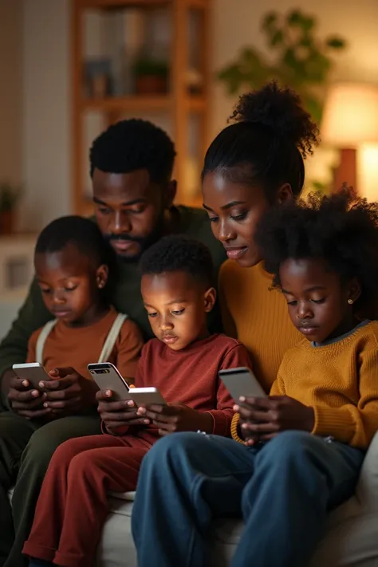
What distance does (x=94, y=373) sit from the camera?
2033 mm

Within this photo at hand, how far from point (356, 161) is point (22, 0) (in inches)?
94.7

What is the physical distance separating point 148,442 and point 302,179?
2.46 ft

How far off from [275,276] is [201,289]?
22 centimetres

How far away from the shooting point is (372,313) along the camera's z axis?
201 centimetres

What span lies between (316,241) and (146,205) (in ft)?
2.19

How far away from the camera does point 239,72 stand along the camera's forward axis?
4.96 meters

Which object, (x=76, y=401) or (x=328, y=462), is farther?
(x=76, y=401)

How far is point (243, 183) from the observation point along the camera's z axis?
219 cm

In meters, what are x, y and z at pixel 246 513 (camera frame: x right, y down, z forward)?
(0.11, 0.44, 1.78)

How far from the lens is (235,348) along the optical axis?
7.16 ft

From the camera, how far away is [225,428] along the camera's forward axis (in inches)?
80.4

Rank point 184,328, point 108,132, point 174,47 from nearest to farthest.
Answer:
point 184,328
point 108,132
point 174,47

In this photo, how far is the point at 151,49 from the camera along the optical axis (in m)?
5.20

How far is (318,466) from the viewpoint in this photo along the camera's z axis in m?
1.74

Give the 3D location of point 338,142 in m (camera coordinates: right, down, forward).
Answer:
(0.72, -0.68, 4.51)

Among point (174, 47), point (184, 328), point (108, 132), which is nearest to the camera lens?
point (184, 328)

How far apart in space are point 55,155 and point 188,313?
373 centimetres

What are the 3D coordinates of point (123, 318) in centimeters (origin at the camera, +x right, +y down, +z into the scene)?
(-17, 9, 245)

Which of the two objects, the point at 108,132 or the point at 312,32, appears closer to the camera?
the point at 108,132

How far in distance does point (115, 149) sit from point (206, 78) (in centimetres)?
295

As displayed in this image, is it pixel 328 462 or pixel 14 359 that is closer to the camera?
pixel 328 462

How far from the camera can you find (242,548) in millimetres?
1705
